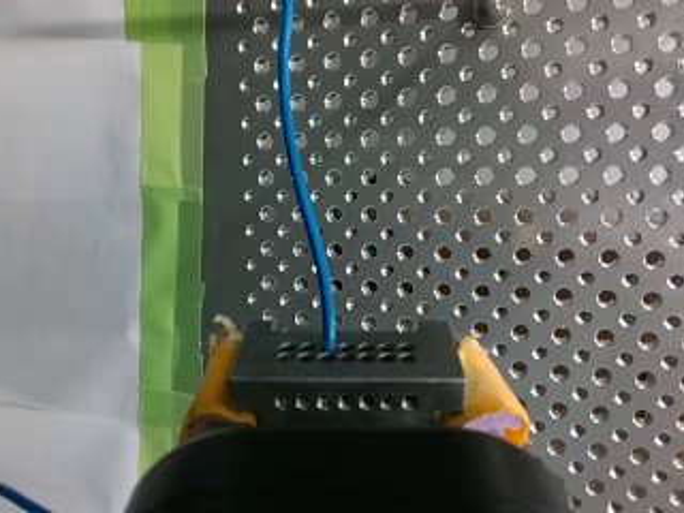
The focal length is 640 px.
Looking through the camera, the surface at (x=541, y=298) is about 0.329 m away.
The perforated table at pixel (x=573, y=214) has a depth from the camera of 0.322 m.
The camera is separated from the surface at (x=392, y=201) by 0.344 m.
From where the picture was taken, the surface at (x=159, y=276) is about 0.391 m away.
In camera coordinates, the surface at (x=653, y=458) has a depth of 0.325 m.
